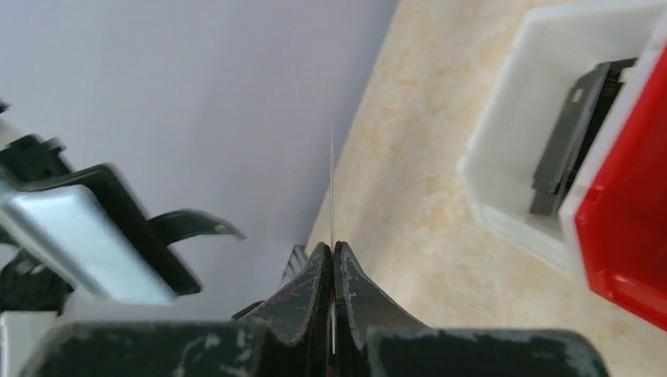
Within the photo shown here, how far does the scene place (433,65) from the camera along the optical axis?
1.819ft

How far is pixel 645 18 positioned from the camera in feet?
0.75

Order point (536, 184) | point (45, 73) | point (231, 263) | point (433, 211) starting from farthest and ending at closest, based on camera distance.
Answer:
point (231, 263) > point (45, 73) > point (433, 211) > point (536, 184)

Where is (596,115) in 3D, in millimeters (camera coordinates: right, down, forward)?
(197, -54, 276)

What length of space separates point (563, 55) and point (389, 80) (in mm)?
379

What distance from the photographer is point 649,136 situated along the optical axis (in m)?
0.20

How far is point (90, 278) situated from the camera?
0.25 meters

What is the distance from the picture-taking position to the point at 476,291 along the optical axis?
365mm

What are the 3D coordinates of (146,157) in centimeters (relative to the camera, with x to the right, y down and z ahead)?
(-35.1, -5.9, 72.0)

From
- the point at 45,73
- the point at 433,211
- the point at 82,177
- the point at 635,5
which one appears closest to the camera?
the point at 82,177

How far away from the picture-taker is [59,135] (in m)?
0.67

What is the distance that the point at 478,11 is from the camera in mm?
492

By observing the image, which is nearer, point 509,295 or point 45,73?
point 509,295

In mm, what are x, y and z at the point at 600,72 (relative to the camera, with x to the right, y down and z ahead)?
(204, -89, 282)

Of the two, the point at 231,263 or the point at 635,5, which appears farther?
the point at 231,263

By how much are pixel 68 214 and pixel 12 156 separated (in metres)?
0.18

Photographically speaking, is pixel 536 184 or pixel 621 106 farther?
pixel 536 184

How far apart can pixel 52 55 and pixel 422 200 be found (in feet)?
2.10

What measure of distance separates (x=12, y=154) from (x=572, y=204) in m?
0.42

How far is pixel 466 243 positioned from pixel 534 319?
109mm

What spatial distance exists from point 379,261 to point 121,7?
0.60 meters

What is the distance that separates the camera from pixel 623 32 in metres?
0.26

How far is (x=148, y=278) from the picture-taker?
0.725 ft
